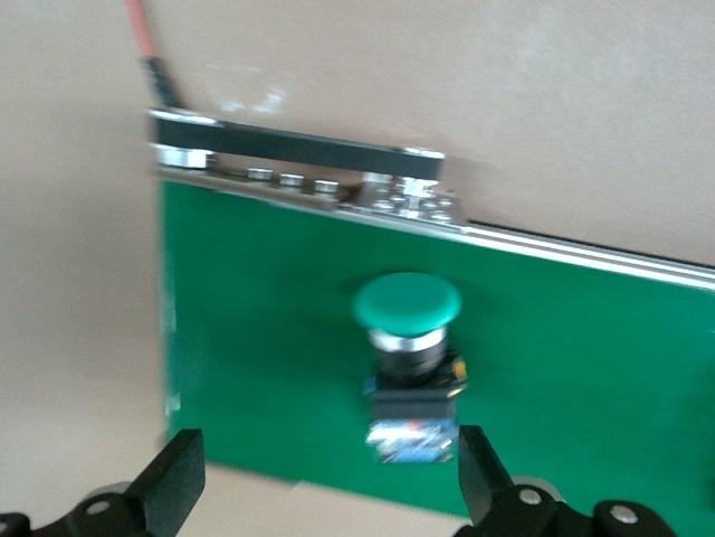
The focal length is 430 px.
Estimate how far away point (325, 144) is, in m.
0.189
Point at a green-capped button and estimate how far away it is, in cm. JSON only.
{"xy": [406, 304], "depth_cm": 17.8}
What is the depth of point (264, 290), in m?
0.195
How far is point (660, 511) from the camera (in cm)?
20.5
